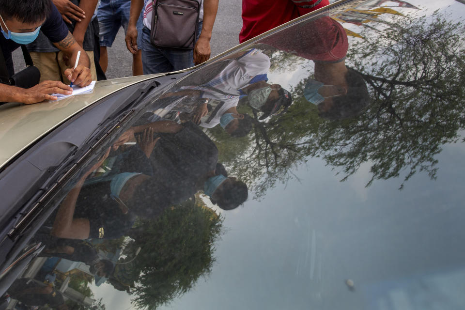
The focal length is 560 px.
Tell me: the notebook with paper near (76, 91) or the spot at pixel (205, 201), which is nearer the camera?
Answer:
The spot at pixel (205, 201).
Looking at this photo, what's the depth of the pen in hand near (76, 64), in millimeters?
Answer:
1904 mm.
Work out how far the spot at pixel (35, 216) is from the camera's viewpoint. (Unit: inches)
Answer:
49.4 in.
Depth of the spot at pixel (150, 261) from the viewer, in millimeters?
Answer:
1174 mm.
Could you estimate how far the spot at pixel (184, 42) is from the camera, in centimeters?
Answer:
220.4 cm.
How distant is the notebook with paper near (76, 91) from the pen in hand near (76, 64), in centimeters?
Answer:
19.7 cm.
